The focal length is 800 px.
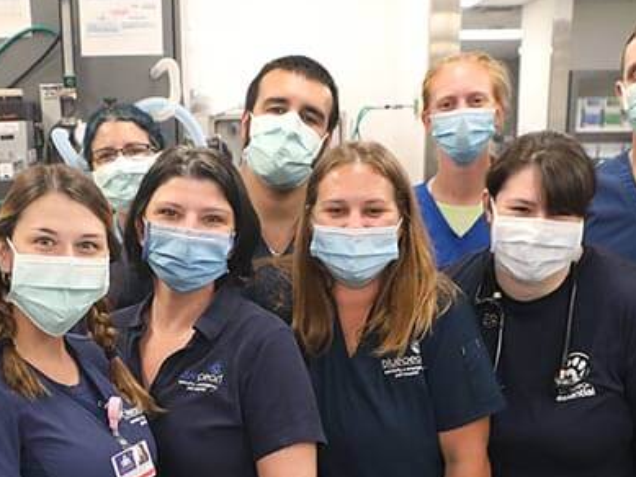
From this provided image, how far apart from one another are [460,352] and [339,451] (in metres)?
0.29

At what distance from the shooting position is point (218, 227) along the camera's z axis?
1.44 meters

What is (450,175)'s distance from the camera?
6.77 ft

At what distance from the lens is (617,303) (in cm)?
148

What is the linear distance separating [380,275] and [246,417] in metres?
0.38

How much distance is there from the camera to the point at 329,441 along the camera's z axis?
4.78 ft

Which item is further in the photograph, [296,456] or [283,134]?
[283,134]

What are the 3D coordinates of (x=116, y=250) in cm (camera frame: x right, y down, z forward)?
(-38, 2, 145)

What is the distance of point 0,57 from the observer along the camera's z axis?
262cm

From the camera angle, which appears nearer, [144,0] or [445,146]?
[445,146]

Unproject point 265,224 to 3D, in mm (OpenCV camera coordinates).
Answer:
(-135, -30, 1950)

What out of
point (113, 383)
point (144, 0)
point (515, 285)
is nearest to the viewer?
point (113, 383)

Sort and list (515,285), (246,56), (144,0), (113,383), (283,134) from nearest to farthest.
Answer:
(113,383) < (515,285) < (283,134) < (144,0) < (246,56)

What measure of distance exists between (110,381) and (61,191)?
0.32 meters

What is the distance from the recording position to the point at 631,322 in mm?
1471

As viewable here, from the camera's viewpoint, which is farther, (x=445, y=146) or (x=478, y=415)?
(x=445, y=146)

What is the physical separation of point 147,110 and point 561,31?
7.04m

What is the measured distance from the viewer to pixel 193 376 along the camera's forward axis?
4.46ft

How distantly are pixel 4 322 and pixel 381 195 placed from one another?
2.30ft

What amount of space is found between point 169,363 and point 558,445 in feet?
2.36

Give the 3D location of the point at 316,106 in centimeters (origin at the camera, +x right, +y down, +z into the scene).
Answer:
(-1, -31, 192)

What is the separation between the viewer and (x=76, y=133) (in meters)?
2.52

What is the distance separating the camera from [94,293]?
1.24 m
